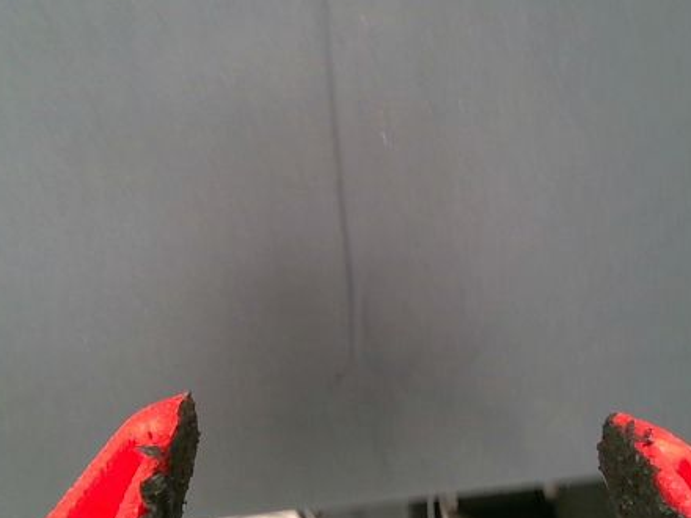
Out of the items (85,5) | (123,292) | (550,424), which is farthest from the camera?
(550,424)

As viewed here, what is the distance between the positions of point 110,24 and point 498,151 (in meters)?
0.155

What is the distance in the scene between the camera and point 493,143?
249mm

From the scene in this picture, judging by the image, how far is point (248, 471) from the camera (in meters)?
0.270

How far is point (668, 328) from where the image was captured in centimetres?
27.5

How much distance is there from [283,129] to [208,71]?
1.37 inches

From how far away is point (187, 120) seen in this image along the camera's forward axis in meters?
0.235

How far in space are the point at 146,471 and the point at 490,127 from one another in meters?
0.206

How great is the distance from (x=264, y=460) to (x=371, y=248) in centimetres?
10.6

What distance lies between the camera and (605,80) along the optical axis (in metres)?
0.248

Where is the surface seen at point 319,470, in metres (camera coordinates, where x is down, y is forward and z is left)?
(0.096, 0.274, 0.012)

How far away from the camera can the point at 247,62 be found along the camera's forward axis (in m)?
0.232

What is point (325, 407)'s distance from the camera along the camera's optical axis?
0.267 meters

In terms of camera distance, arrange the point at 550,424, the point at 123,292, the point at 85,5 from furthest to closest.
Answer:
the point at 550,424
the point at 123,292
the point at 85,5

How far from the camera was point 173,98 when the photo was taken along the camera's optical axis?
0.233 metres

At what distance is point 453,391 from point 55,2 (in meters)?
0.220

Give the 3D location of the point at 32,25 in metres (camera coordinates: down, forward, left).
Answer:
(-0.084, 0.223, 0.113)

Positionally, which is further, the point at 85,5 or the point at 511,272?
the point at 511,272

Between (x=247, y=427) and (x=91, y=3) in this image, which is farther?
(x=247, y=427)

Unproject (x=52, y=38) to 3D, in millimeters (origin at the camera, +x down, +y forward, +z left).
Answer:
(-80, 224, 106)

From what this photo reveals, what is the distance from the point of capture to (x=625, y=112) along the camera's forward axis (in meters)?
0.251

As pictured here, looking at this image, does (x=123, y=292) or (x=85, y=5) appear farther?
(x=123, y=292)

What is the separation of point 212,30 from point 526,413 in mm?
209
